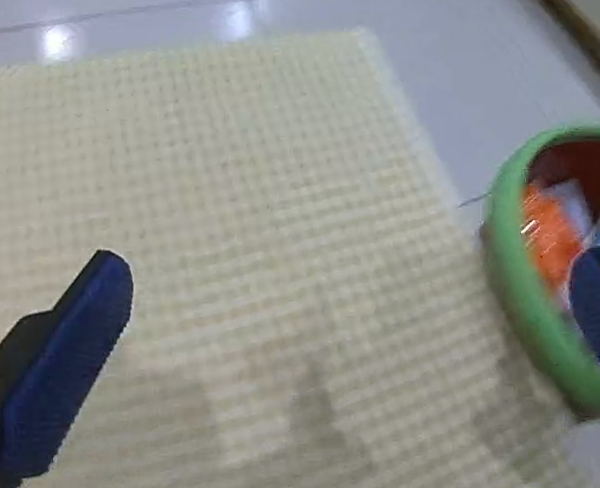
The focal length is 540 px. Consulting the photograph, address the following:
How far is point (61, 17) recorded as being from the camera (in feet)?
3.059

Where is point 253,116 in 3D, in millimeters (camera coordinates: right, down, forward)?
(-32, -86, 361)

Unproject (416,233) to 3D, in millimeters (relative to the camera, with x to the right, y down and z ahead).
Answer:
(73, -5, 341)

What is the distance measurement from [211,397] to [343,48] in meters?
0.282

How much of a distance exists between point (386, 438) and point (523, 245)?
0.465ft

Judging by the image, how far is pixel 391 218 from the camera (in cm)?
34.3

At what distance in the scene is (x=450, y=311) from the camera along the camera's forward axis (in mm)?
320

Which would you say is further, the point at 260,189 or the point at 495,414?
the point at 260,189

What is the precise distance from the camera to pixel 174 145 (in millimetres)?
339

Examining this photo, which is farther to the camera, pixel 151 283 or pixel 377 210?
pixel 377 210

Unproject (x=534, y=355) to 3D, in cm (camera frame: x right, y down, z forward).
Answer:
(14.1, 7.6, 31.2)

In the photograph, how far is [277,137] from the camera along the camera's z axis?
35.7cm

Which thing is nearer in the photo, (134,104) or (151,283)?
(151,283)

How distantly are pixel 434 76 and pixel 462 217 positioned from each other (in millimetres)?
777

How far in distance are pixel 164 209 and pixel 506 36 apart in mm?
1110

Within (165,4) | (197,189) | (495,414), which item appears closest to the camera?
(495,414)

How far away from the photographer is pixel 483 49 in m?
1.110

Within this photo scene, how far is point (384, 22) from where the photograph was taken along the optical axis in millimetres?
1088

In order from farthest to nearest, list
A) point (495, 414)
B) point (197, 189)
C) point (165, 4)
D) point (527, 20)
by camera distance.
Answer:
point (527, 20) > point (165, 4) > point (197, 189) > point (495, 414)

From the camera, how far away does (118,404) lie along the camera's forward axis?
0.263m

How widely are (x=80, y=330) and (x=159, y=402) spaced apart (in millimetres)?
188

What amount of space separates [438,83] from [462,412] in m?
0.873

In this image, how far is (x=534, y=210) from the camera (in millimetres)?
372
